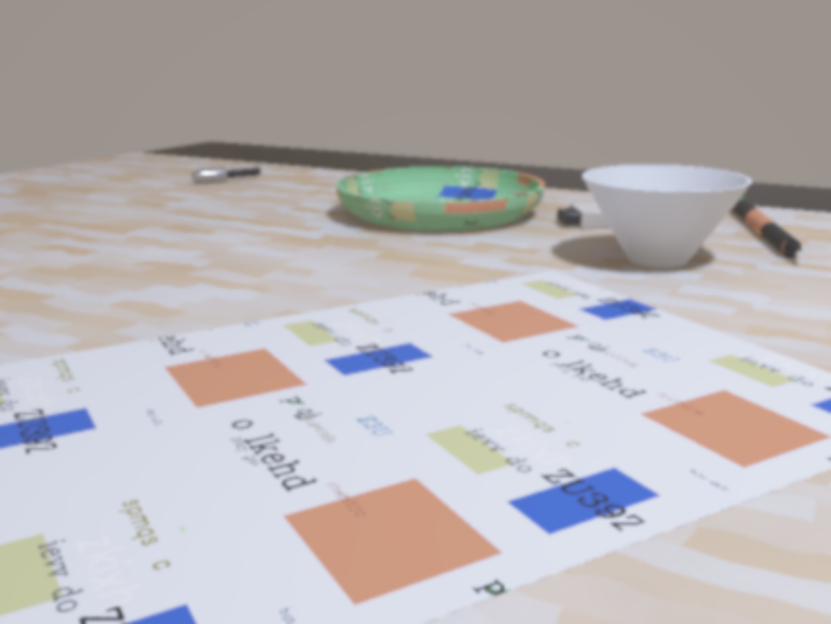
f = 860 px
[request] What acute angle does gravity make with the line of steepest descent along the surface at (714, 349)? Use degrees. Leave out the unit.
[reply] 90
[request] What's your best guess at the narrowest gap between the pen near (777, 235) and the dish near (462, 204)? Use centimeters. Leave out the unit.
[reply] 12
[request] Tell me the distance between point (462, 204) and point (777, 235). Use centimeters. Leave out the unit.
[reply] 18
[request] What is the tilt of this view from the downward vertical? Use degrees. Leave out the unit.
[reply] 72
